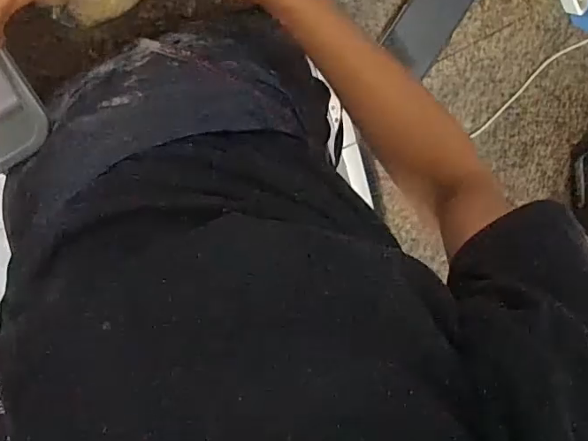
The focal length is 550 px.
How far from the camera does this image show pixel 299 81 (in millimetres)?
458

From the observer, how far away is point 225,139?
0.357 m

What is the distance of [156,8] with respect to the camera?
0.525m

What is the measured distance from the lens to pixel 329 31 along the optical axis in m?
0.409

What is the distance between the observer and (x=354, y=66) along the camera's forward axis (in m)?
0.415

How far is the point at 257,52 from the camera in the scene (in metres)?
0.449

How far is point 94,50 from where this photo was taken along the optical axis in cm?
52.6

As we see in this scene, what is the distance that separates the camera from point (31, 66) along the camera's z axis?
0.501m
